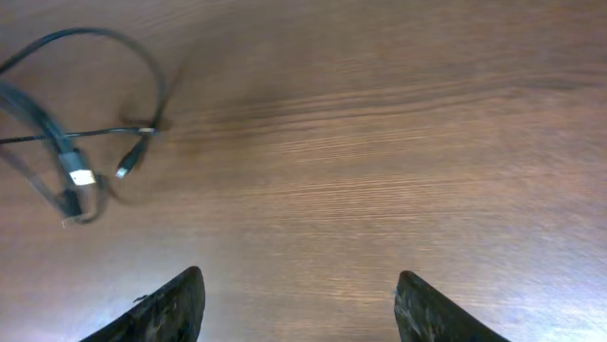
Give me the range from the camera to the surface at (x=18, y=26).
539mm
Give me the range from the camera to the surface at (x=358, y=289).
304mm
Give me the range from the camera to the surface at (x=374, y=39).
338mm
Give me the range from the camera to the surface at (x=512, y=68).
292mm
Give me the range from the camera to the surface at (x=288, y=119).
354mm
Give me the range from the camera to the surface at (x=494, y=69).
297mm
